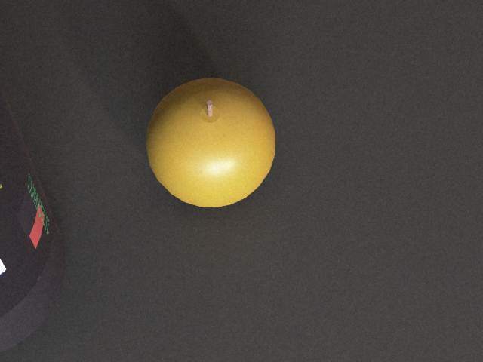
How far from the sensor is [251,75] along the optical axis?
51.8 cm

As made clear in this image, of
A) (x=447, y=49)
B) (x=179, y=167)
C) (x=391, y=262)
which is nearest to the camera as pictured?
(x=179, y=167)

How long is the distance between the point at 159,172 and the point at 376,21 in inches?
6.03

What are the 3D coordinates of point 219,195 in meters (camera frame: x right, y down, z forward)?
(-0.010, 0.007, 0.454)

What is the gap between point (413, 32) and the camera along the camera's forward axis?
1.739 feet

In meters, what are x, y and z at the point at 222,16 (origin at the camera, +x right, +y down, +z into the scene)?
(-0.010, -0.086, 0.533)

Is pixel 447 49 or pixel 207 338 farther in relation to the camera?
pixel 447 49

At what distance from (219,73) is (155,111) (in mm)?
66

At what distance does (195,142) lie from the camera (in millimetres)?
443

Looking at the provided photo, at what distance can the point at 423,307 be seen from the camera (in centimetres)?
46.8

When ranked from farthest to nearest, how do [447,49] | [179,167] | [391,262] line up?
[447,49] → [391,262] → [179,167]

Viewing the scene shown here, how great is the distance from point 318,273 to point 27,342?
0.447ft

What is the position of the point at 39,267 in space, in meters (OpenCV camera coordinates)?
(-0.084, 0.036, 0.424)

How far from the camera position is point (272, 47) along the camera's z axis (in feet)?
1.722

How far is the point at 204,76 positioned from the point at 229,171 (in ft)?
0.288

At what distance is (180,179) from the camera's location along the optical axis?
1.476ft

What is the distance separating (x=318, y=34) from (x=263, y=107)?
8.4 cm

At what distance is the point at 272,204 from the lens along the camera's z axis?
48.8 cm

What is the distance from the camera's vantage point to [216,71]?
51.9cm

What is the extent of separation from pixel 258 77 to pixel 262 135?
0.073m

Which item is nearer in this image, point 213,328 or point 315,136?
point 213,328

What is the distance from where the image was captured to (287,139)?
0.503 meters
